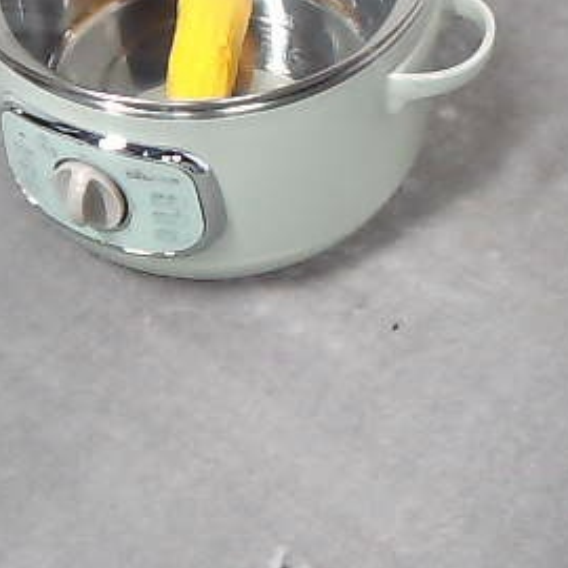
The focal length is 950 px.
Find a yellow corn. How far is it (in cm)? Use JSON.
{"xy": [211, 7], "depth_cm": 52.9}
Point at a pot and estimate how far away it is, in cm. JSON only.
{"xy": [245, 184], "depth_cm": 46.1}
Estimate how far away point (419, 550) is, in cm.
45.8
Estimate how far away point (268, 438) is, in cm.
49.0
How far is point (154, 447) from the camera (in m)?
0.489
